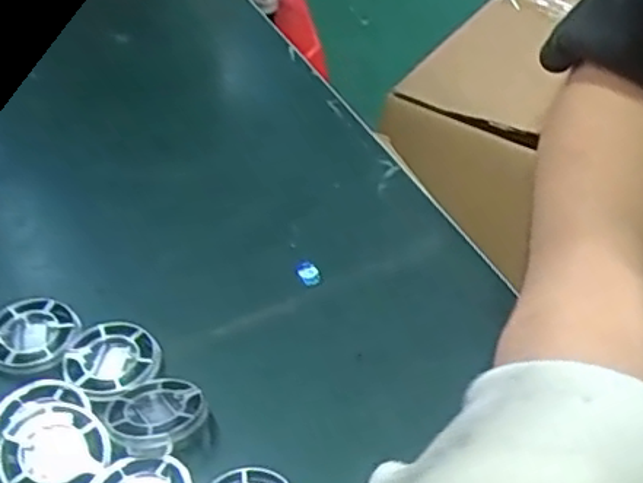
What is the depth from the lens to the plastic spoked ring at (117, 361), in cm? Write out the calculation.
Edge pixels: (62, 361), (162, 361)
Actual size across the line of sight ≈ 4.3 cm
Size in pixels = 162 - 62 = 100 px
Focal length ≈ 830 px
Distance = focal length * actual size / size in pixels = 830 * 4.3 / 100 = 35.7 cm
